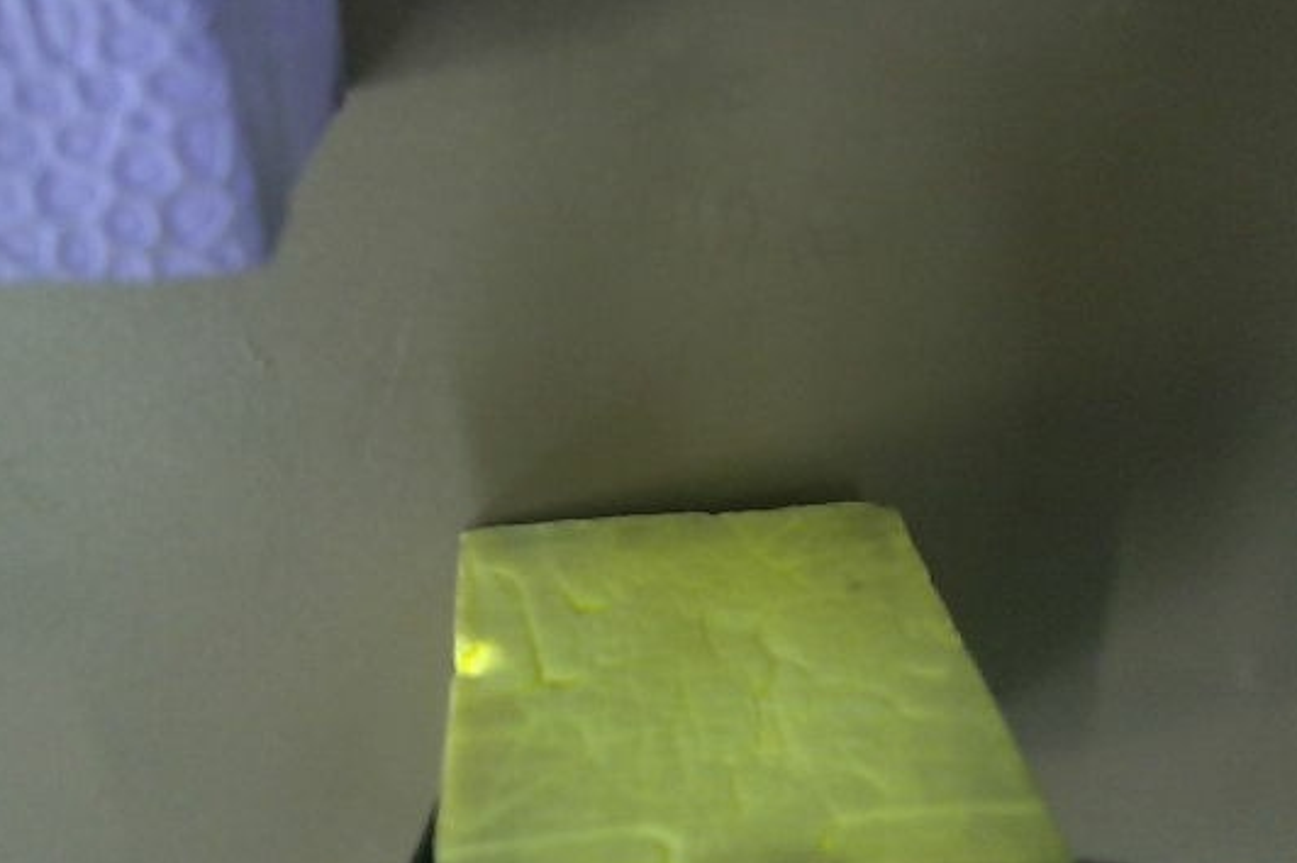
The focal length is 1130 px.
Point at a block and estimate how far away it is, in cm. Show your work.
Location: (727, 747)
Endpoints: (449, 735), (1008, 735)
Span in the image = 1008 − 449 = 559 px
Actual span ≈ 6.0 cm
Distance from the camera = focal length × actual span ÷ span in the image = 1130 × 6.0 ÷ 559 = 12.1 cm
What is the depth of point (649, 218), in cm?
14.1
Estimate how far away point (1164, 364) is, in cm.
15.7
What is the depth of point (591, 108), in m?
0.135
